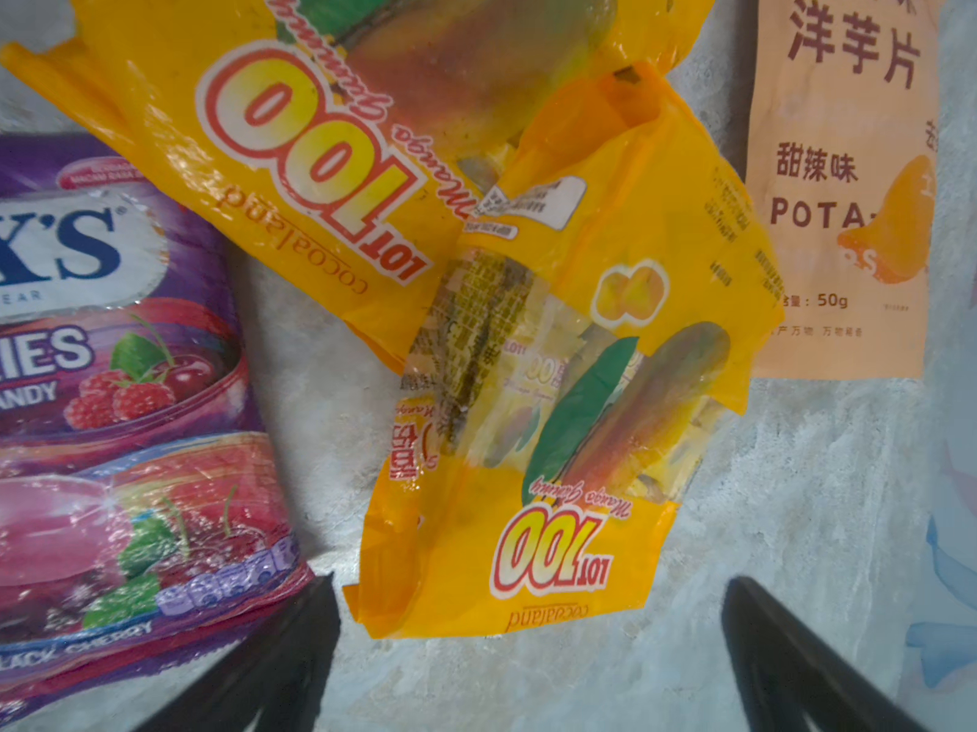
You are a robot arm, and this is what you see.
Assuming the yellow-orange packet at x=842, y=161 and the snack packet at x=606, y=313 were identical in real size, which would cover more pixels, the snack packet at x=606, y=313 or the yellow-orange packet at x=842, y=161?
Answer:
The snack packet.
Sliding the camera sideways to get the yellow-orange packet at x=842, y=161 out of the shot quickest, which way should it move, left or right?
Answer:
Left.
Turning the photo 90 degrees so its left edge becomes the bottom, would the yellow-orange packet at x=842, y=161 be above or below the gripper?
Answer:
Above.
